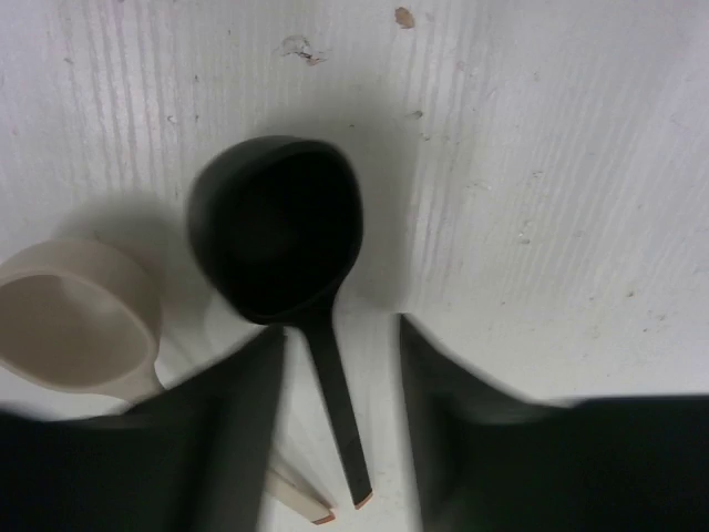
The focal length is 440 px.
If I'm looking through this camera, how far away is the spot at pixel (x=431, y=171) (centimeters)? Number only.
13.2
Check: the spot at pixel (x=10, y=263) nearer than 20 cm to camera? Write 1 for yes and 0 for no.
1
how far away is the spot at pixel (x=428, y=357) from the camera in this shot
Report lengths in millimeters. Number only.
103
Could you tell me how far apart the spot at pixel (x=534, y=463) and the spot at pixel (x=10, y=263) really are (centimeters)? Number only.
13.7
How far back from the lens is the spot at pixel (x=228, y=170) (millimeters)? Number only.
109
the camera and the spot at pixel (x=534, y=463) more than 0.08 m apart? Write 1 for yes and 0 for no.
0
